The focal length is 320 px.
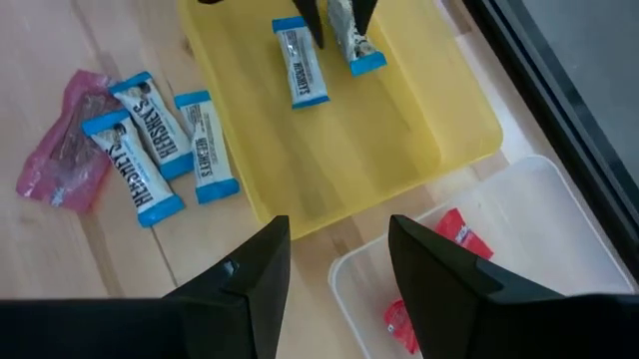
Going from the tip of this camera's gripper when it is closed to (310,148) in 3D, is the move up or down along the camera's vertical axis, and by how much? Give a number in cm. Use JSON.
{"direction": "up", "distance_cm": 4.4}

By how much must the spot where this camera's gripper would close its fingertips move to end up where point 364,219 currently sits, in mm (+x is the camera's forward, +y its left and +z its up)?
(164, -30, -16)

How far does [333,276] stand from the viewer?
25.8 centimetres

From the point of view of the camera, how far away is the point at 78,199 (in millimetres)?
244

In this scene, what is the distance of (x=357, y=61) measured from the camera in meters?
0.281

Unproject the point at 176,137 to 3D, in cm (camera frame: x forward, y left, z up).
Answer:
(25.5, 11.0, 3.2)

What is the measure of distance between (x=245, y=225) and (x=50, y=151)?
158mm

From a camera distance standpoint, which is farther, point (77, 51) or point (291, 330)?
point (77, 51)

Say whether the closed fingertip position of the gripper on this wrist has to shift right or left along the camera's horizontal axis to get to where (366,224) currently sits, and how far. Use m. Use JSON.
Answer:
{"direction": "right", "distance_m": 0.031}

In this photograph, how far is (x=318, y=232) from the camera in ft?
0.871

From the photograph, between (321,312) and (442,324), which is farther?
(321,312)

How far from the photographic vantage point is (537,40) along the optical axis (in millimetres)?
338

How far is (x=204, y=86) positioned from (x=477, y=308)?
272mm

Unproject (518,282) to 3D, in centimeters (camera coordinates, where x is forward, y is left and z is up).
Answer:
(6.4, -4.0, -2.1)

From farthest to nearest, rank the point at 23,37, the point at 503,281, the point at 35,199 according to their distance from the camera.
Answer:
the point at 23,37, the point at 35,199, the point at 503,281

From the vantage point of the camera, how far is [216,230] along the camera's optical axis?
255mm

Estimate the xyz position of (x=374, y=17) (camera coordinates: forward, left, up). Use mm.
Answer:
(317, -57, 157)

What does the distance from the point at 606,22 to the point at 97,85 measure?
1.676 feet

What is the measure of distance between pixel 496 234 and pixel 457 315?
9.98 inches

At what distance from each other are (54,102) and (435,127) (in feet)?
1.056

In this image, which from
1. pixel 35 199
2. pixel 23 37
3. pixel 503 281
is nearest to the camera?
pixel 503 281

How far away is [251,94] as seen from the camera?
283 millimetres

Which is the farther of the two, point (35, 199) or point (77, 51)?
point (77, 51)

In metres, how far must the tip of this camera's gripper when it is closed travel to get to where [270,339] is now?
0.045

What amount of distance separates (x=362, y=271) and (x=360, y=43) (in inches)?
7.76

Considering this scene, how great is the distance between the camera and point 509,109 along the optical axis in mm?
315

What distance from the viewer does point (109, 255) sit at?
24.1 cm
